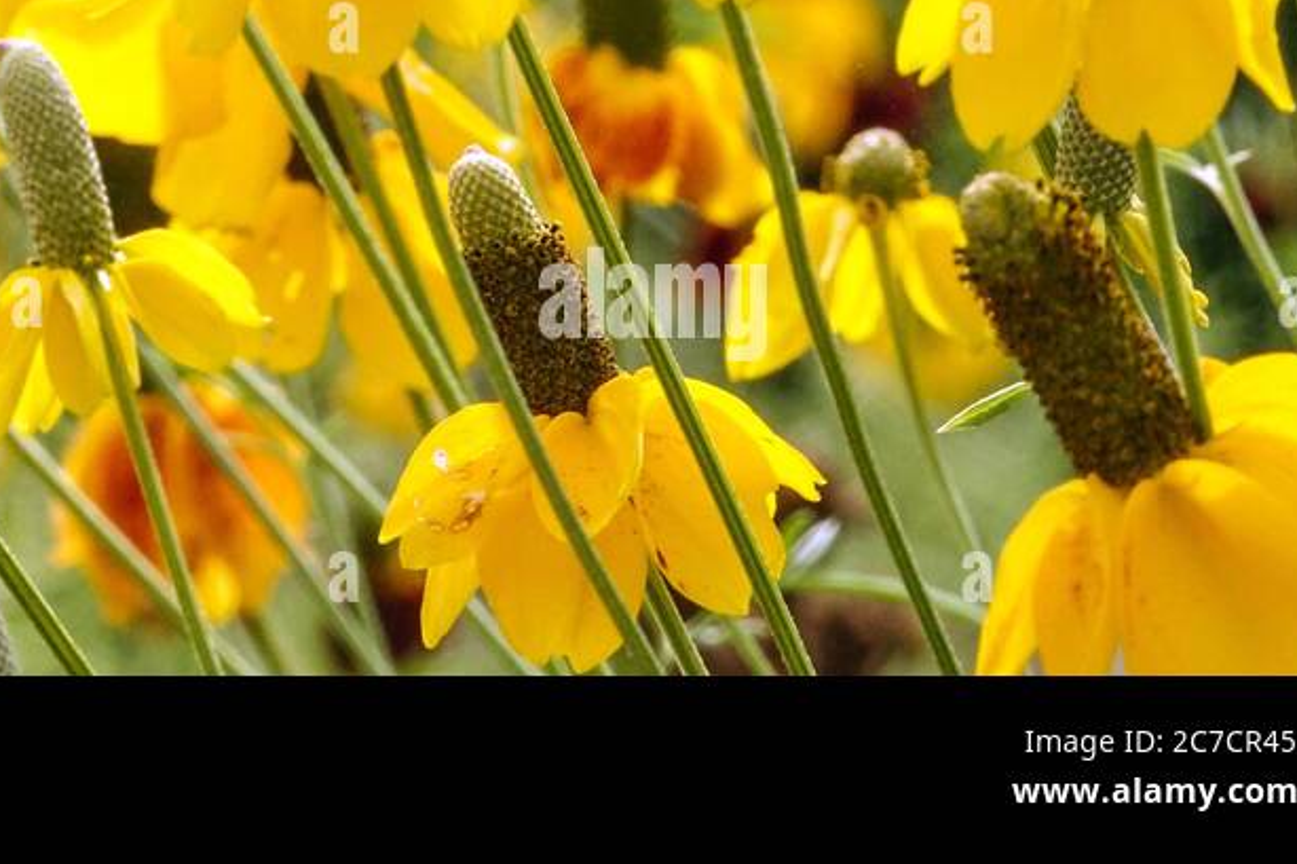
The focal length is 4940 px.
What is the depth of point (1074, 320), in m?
0.330
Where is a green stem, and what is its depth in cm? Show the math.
Pixel: (824, 326)
Edges: (725, 3), (938, 672)
Size in pixels = sqrt((938 - 725)**2 + (672 - 3)**2) = 702 px
Physical size ~ 4.8 cm
Distance from the camera = focal length * physical size / size in pixels = 4940 * 4.8 / 702 = 33.8 cm
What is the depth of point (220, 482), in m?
0.497
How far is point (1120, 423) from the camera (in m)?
0.331
